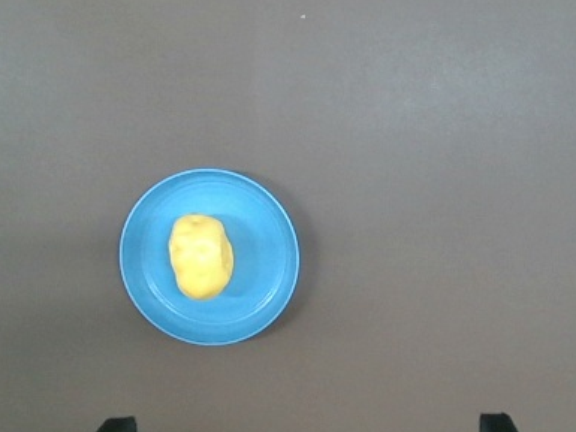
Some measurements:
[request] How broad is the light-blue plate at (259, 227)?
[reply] 19.8 cm.
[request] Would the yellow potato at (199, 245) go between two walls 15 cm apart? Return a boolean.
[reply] True
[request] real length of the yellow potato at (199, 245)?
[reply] 8.9 cm.
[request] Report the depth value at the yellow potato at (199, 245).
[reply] 60.4 cm.
